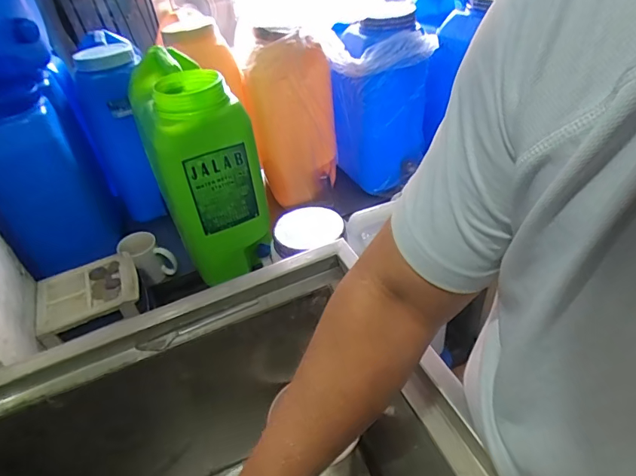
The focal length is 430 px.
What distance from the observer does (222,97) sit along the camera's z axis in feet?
2.268

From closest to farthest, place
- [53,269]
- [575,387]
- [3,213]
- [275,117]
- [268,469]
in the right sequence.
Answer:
1. [575,387]
2. [268,469]
3. [3,213]
4. [53,269]
5. [275,117]

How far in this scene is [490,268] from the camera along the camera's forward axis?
0.304 m

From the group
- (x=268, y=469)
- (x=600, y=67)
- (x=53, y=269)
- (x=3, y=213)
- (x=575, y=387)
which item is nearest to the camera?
(x=600, y=67)

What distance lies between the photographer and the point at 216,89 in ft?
2.225

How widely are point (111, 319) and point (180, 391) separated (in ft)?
0.857

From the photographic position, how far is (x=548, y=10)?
208 mm

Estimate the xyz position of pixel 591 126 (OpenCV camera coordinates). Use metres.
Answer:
(0.127, -0.052, 0.200)

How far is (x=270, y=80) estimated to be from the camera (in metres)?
0.910

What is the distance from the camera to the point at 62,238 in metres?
0.871

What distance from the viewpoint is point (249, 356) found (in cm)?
94.3

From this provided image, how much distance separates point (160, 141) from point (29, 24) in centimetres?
31.7

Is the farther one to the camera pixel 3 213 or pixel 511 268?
pixel 3 213

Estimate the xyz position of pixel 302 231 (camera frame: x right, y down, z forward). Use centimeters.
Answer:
(-2.5, -1.0, 69.8)

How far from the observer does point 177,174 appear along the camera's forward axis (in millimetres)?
724

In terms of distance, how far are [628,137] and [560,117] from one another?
0.031 meters

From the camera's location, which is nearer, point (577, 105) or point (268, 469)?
point (577, 105)

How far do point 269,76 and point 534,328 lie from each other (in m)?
0.790

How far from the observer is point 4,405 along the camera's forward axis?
20.37 inches

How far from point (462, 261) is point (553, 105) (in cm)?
11.9

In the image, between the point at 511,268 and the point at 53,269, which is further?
the point at 53,269

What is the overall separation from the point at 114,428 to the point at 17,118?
2.035 feet

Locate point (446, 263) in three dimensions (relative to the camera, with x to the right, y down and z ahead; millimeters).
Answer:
(90, 18, 301)
